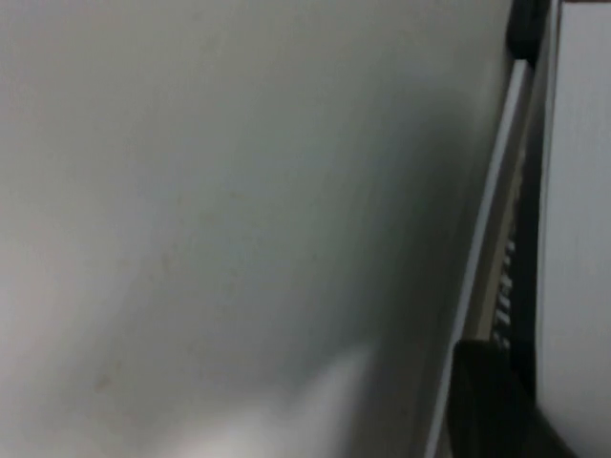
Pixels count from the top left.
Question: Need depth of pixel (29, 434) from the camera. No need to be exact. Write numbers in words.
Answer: Nine centimetres.

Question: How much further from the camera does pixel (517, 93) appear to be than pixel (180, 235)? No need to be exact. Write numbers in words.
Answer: Seven centimetres.

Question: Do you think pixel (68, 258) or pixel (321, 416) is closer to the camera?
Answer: Pixel (68, 258).

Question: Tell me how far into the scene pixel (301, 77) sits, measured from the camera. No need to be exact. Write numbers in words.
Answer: Twelve centimetres.

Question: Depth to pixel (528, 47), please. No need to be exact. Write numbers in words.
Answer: Seventeen centimetres.

